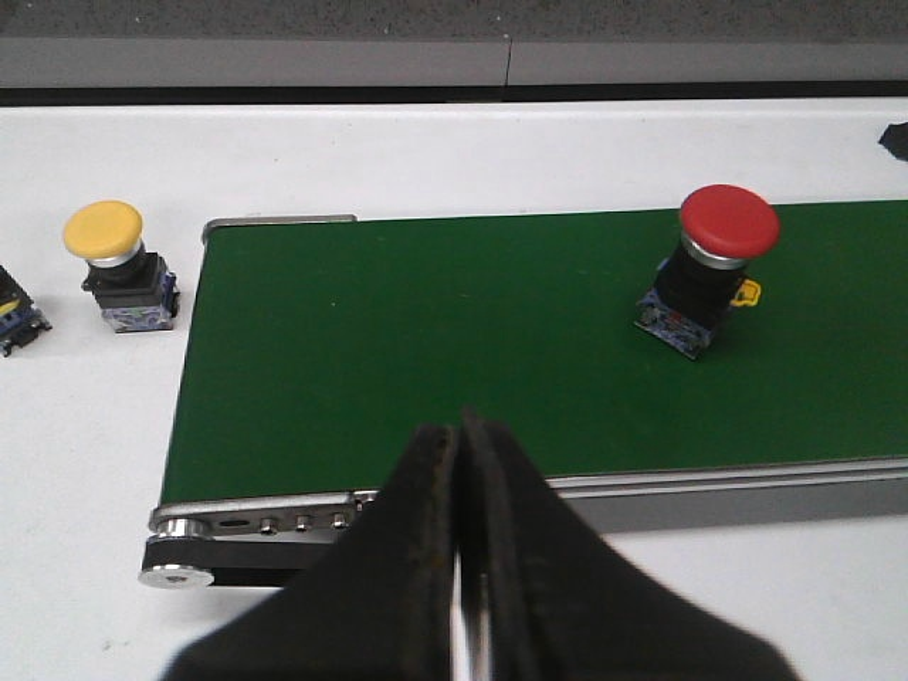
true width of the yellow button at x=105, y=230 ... 4 centimetres.
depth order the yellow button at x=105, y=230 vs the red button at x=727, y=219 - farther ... The yellow button.
